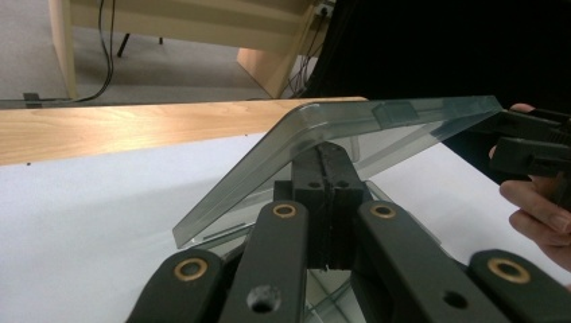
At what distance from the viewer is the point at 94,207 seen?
0.214 m

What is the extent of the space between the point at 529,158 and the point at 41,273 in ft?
1.056

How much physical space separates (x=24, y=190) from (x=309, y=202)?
0.747ft

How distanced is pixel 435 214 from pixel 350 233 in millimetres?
340

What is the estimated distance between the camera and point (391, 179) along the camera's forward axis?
1.301 feet

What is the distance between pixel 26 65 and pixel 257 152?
6.110 ft

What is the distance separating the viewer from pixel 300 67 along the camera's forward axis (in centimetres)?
194.8

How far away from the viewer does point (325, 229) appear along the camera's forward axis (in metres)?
0.080

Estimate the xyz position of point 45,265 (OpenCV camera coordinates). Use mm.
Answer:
(-145, 63, 175)

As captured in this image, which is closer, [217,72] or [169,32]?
[169,32]

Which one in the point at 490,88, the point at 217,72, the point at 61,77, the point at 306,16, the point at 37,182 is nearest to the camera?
the point at 37,182

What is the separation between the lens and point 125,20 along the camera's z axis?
47.88 inches

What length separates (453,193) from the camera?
16.78 inches

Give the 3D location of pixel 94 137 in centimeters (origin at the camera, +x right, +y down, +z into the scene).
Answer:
(-19.2, -2.4, 29.2)

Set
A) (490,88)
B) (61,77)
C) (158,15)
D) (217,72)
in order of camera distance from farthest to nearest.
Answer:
(217,72) → (61,77) → (158,15) → (490,88)

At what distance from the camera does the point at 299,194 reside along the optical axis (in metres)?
0.080

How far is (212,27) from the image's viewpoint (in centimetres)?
144.1

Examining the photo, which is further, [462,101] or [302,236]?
[462,101]

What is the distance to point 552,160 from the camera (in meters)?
0.199

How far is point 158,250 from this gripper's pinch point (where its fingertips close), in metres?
0.151

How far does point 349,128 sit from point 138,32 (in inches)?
57.77

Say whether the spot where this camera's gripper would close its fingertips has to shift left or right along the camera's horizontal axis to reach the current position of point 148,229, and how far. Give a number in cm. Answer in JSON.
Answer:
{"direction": "left", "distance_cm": 11.1}

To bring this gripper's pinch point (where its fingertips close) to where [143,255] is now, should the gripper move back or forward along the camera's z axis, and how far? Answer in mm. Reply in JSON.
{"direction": "forward", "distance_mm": 89}

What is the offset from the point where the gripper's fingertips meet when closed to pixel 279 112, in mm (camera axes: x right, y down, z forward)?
(-19, -82, 360)

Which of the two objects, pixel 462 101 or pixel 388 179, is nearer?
pixel 462 101

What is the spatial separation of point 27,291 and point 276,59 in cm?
187.7

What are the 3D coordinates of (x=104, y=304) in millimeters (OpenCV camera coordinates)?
(-106, 84, 170)
